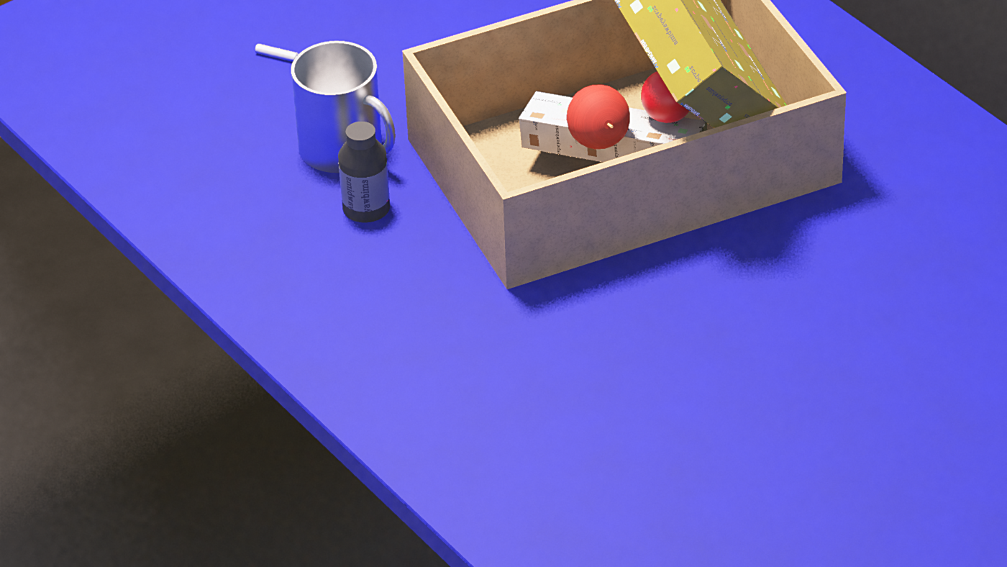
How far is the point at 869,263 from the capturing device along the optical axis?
11.030 ft

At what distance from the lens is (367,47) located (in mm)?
3645

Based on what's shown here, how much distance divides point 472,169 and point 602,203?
0.443 ft

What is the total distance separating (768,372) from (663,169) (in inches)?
9.42

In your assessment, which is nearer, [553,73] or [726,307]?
[726,307]

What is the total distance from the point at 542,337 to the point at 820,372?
0.908ft

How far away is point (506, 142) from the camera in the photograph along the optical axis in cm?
351.4

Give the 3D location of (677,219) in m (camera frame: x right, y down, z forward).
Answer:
(0.177, -0.065, 3.388)

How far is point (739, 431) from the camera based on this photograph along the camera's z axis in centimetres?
319.1

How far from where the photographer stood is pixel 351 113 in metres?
3.441

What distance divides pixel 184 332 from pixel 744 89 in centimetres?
134.0

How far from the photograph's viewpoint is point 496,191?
10.766ft

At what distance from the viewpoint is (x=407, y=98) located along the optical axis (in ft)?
11.426

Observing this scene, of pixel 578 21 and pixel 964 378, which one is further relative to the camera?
pixel 578 21

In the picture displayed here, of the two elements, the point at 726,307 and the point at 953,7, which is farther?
the point at 953,7

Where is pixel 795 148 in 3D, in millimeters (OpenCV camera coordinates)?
(297, -137, 3395)

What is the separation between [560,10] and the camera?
349.1 cm
